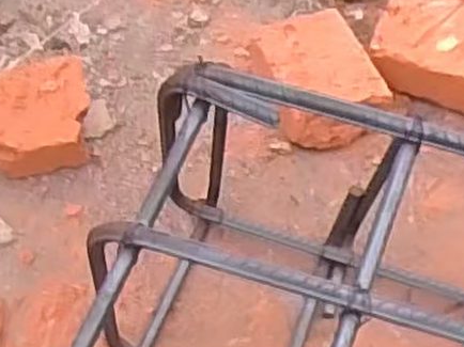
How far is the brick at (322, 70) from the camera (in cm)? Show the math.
Endpoints: (293, 16), (349, 144)
True size ~ 11.6 cm
Size in pixels = sqrt((349 - 293)**2 + (144 - 16)**2) = 140 px
Focal length ~ 800 px
Depth = focal length * true size / size in pixels = 800 * 11.6 / 140 = 66.3 cm
